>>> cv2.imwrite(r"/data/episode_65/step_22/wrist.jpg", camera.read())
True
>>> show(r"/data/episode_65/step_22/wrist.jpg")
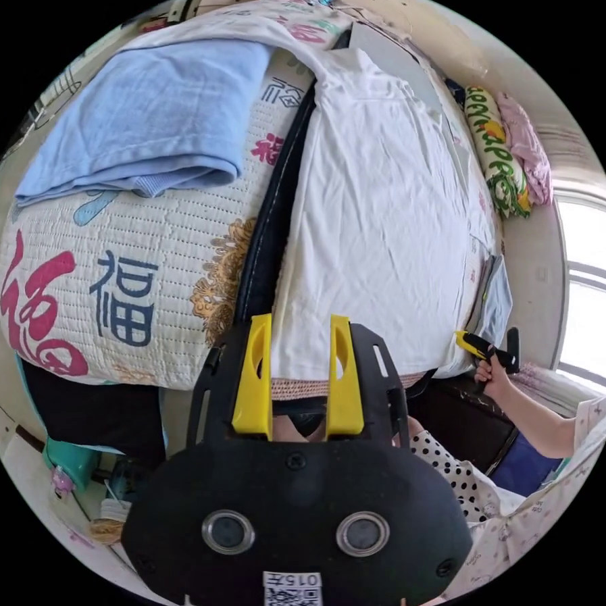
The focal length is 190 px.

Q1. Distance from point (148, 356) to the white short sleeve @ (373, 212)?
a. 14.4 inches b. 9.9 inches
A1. a.

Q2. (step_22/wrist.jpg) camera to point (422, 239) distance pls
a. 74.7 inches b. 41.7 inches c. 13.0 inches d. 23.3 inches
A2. c.

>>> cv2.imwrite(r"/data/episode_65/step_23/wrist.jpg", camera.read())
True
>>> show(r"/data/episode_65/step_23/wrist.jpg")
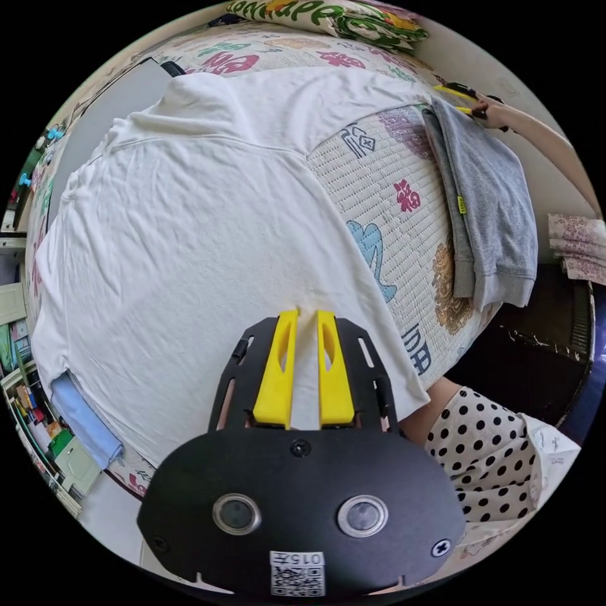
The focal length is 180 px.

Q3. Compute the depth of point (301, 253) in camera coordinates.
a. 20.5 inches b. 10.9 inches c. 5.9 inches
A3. c.

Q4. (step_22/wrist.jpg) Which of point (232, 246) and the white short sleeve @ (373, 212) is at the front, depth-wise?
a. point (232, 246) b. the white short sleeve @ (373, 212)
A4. a.

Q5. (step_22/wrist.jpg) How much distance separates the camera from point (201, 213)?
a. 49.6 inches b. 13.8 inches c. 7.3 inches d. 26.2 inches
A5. c.

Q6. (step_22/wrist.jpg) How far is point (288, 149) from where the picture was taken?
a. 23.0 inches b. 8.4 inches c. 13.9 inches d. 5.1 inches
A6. b.

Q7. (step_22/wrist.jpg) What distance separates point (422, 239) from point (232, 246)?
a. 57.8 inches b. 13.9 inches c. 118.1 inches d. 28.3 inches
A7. b.

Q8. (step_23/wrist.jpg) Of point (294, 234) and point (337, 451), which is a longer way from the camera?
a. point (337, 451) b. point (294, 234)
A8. b.

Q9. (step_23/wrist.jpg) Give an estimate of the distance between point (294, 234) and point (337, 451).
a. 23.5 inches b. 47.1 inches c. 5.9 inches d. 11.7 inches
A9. c.

